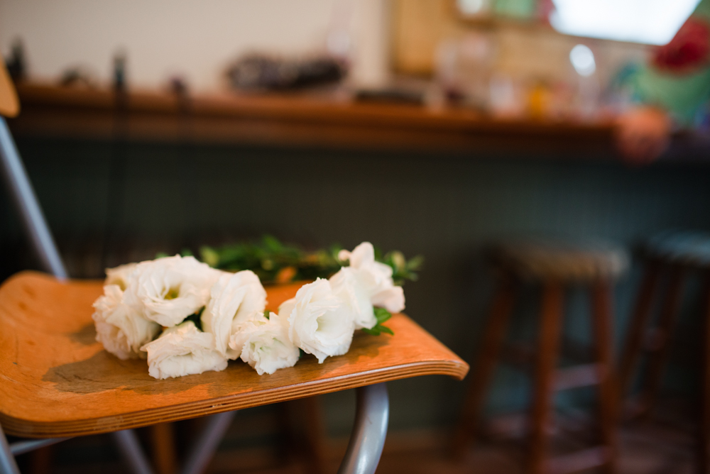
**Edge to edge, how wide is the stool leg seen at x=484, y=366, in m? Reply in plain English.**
The width of the stool leg seen at x=484, y=366 is 0.045 meters.

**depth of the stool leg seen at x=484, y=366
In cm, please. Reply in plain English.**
The stool leg seen at x=484, y=366 has a depth from the camera of 114.5 centimeters.

